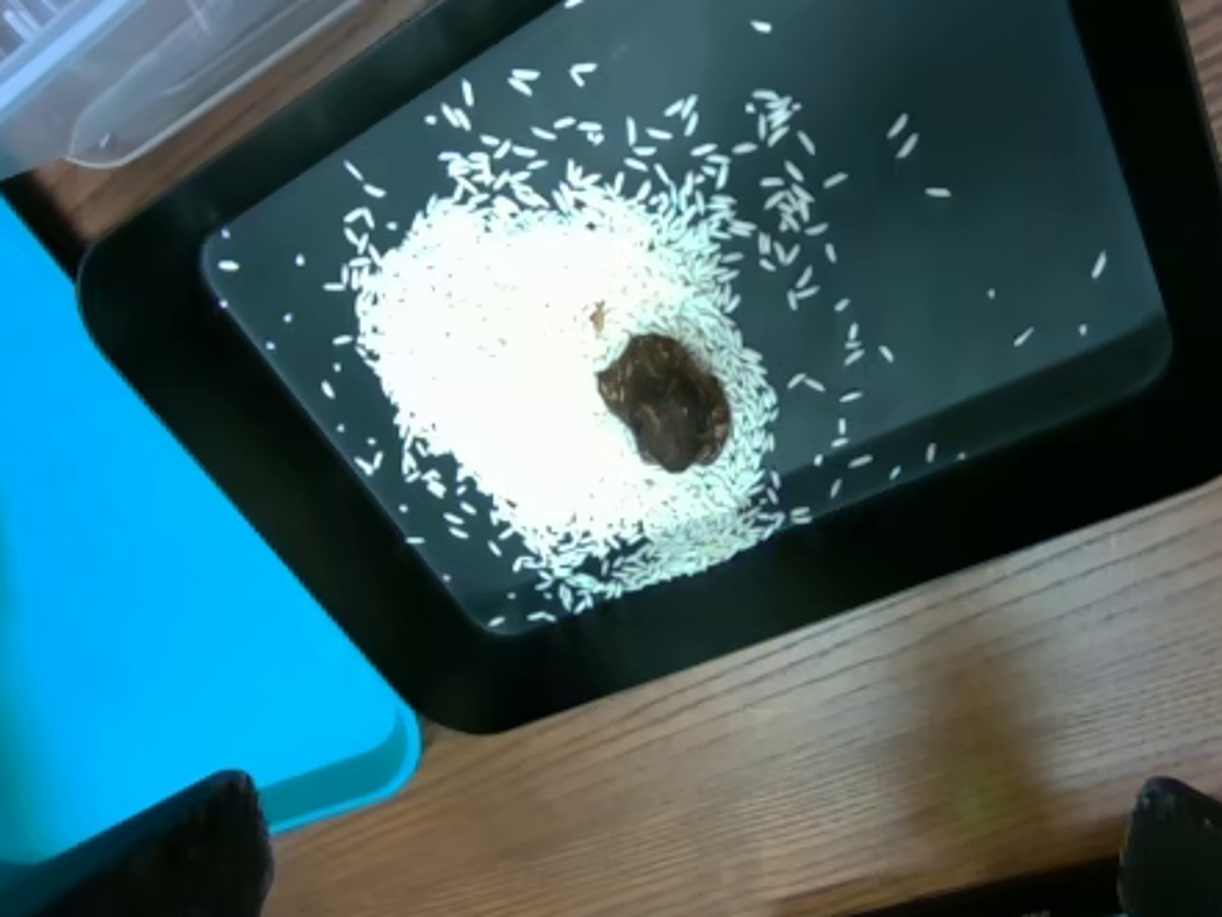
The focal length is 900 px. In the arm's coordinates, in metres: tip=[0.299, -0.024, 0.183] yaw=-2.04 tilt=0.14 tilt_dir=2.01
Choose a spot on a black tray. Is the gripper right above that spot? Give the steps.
Black tray: at (1115, 389)
Where the gripper would land: (750, 285)
Error right in the picture: about 0.107 m
Error up in the picture: about -0.027 m
Picture right, in the arm's axes = (cos(yaw), sin(yaw)) = (cos(-2.04), sin(-2.04)) = (-0.452, -0.892)
Picture up, in the arm's axes = (-sin(yaw), cos(yaw)) = (0.892, -0.452)
Move = error right * picture right + error up * picture up = 0.107 * (-0.452, -0.892) + (-0.027) * (0.892, -0.452) = (-0.072, -0.083) m
New position = tip + move = (0.299, -0.024) + (-0.072, -0.083) = (0.227, -0.107) m
Length of the move = sqrt((-0.072)^2 + (-0.083)^2) = 0.110 m
Lined up (within 0.02 m)? 0.110 >= 0.02, so no
